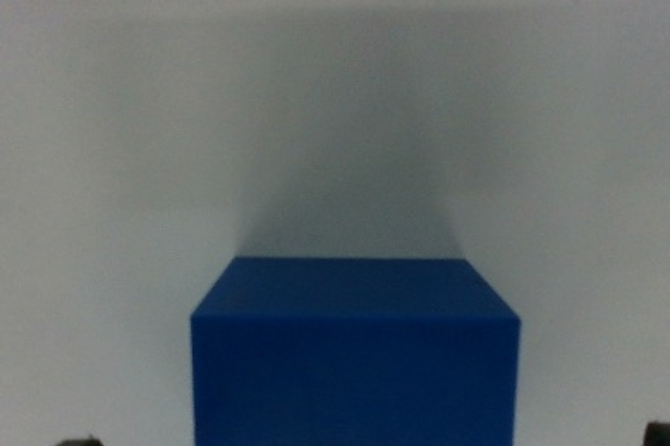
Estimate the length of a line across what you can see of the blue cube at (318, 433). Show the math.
Physical size ≈ 5.2 cm
Edge pixels: (196, 433), (511, 433)
Apparent size = 511 - 196 = 315 px
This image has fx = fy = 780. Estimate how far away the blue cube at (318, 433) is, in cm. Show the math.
Depth = focal length * physical size / apparent size = 780 * 5.2 / 315 = 12.9 cm
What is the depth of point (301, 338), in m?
0.122
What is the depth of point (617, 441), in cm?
17.7
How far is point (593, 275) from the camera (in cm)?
16.7
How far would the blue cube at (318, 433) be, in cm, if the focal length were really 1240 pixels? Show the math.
Depth = focal length * physical size / apparent size = 1240 * 5.2 / 315 = 20.5 cm
